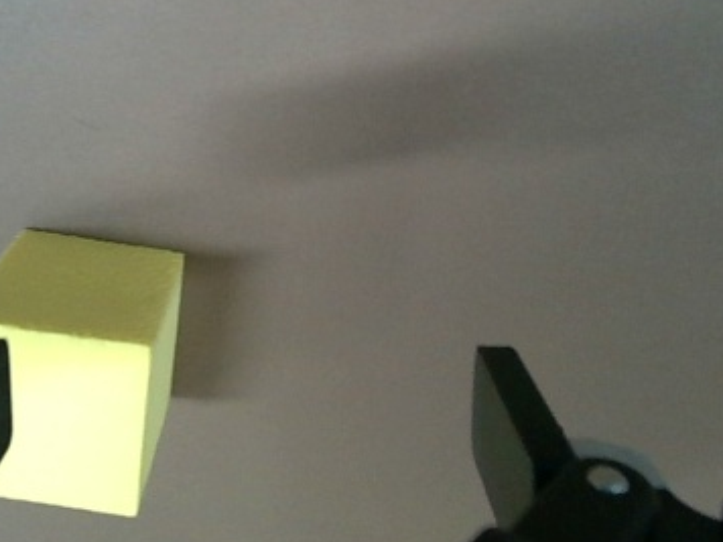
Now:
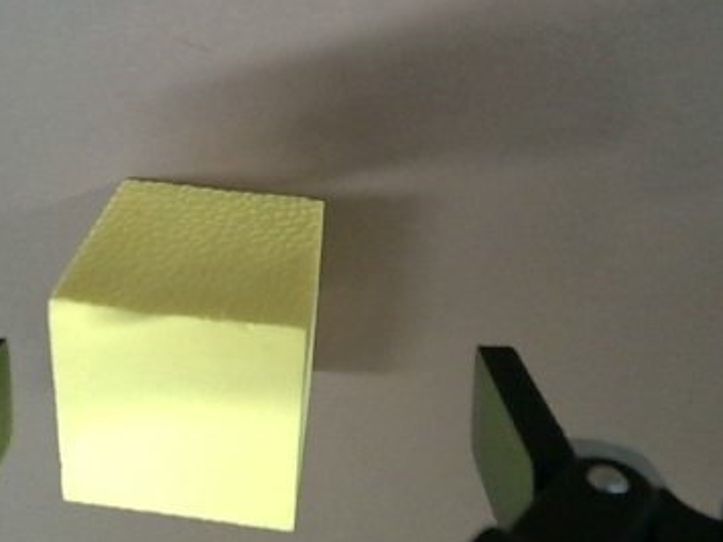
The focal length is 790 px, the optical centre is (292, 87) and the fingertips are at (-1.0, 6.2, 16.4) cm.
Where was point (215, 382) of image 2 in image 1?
[80, 389]
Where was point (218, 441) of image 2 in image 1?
[79, 438]
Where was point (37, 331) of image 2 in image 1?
out of view
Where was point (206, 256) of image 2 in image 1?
[81, 291]
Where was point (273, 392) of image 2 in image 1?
[124, 398]
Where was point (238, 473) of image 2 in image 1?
[92, 466]
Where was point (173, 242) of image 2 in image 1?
[57, 277]
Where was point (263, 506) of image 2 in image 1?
[111, 495]
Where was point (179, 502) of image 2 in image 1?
[44, 491]
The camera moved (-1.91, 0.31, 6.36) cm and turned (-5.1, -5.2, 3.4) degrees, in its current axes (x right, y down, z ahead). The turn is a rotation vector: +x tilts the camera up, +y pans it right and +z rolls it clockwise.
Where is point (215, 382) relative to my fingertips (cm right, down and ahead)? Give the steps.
Same point in image 1: (80, 389)
Lens distortion: small
With the camera's turn undone = (80, 389) rotated by (5.1, 5.2, -3.4) degrees = (176, 315)
Disparity in y = 315 - 382 = -67 px
Pixels from centre = 315 - 87 = 228 px
Depth = (focal length × move down - pixels from centre × move ahead) / disparity = (790 × 0.31 - 228 × 6.36) / (-67) = (244.9 - 1450.08) / (-67) = -1205.18 / (-67) = 18.0 cm
Right of the camera = (x - centre x) × depth / focal length = (215 - 292) × 18.0 / 790 = -1.8 cm
Down from the camera = (y - centre y) × depth / focal length = (382 - 87) × 18.0 / 790 = 6.7 cm
Offset = (right, down, depth) - fingertips = (-1.8, 6.7, 18.0) - (-1.0, 6.2, 16.4) = (-0.8, 0.5, 1.6) cm
Is that point where the fingertips would close? maybe
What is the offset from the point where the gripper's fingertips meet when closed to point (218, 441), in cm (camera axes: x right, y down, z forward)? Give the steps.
Same point in image 1: (79, 438)
Lens distortion: small
With the camera's turn undone = (79, 438) rotated by (5.1, 5.2, -3.4) degrees = (178, 360)
Disparity in y = 360 - 441 = -81 px
Pixels from centre = 360 - 87 = 273 px
Depth = (focal length × move down - pixels from centre × move ahead) / disparity = (790 × 0.31 - 273 × 6.36) / (-81) = (244.9 - 1736.28) / (-81) = -1491.38 / (-81) = 18.4 cm
Right of the camera = (x - centre x) × depth / focal length = (218 - 292) × 18.4 / 790 = -1.7 cm
Down from the camera = (y - centre y) × depth / focal length = (441 - 87) × 18.4 / 790 = 8.2 cm
Offset = (right, down, depth) - fingertips = (-1.7, 8.2, 18.4) - (-1.0, 6.2, 16.4) = (-0.7, 2.0, 2.0) cm
Is that point where the fingertips would close? no
